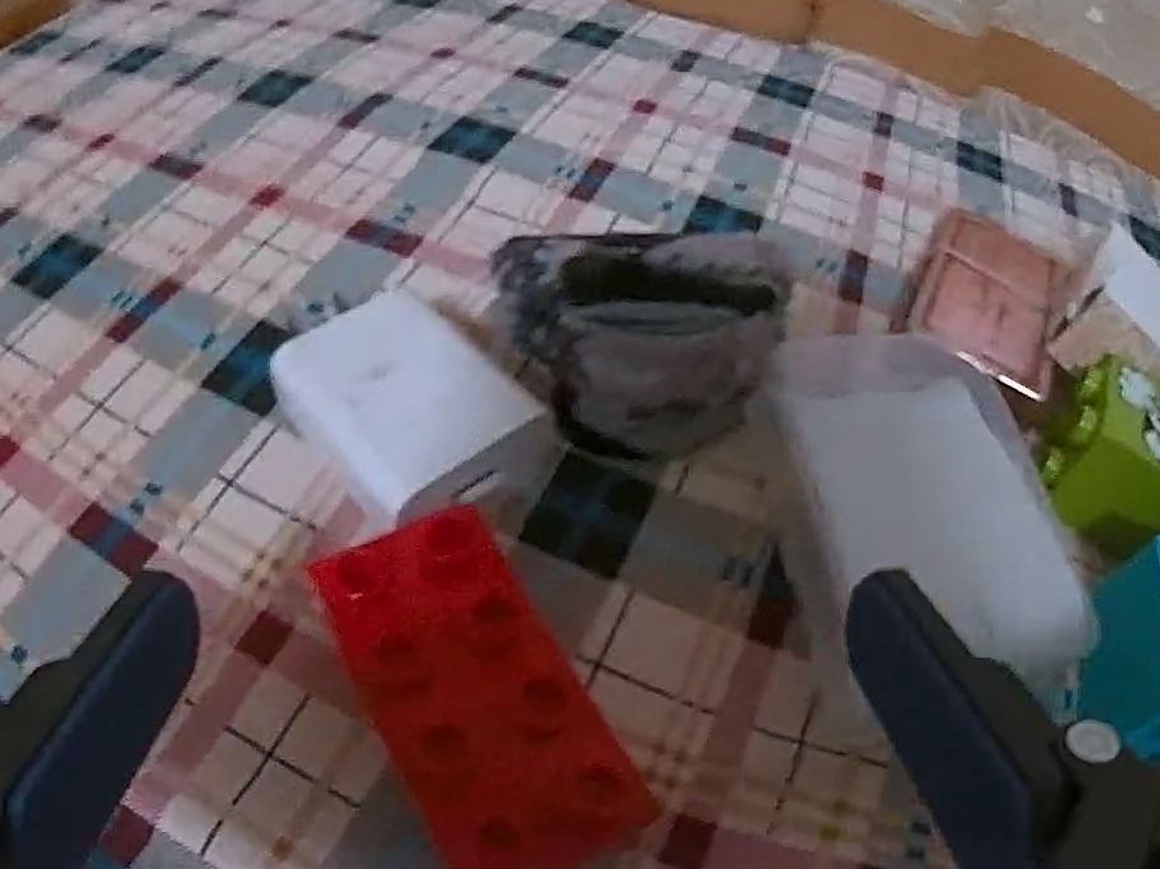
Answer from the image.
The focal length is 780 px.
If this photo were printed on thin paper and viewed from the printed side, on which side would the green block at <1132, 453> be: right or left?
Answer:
right
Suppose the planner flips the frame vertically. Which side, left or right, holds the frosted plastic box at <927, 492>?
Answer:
right
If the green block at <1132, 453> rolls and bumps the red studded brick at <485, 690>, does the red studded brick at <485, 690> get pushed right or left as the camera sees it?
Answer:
left
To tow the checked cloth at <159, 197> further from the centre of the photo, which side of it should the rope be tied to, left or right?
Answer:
left
